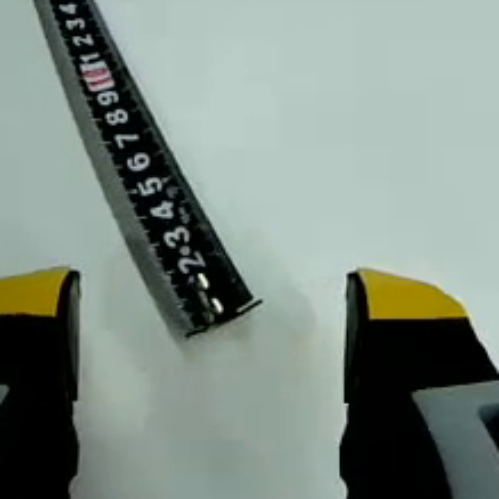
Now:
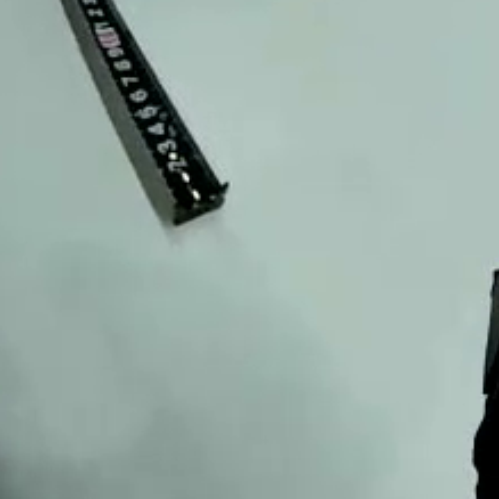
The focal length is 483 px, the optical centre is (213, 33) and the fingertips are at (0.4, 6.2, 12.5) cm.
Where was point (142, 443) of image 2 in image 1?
out of view
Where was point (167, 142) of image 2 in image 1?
[163, 203]
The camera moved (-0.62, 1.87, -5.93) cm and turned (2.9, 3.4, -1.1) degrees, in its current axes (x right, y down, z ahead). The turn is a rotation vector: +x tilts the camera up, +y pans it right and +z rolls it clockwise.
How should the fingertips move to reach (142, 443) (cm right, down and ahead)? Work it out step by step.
Same point in image 1: out of view, so can't triangulate
Depth by eye ≈ 13.5 cm
Right of the camera ≈ -2.7 cm
Down from the camera ≈ 15.8 cm
Offset = (right, down, depth) - fingertips = (-2.7, 15.8, 13.5) - (0.4, 6.2, 12.5) = (-3.1, 9.6, 1.0) cm
Is that point where the fingertips would close? no
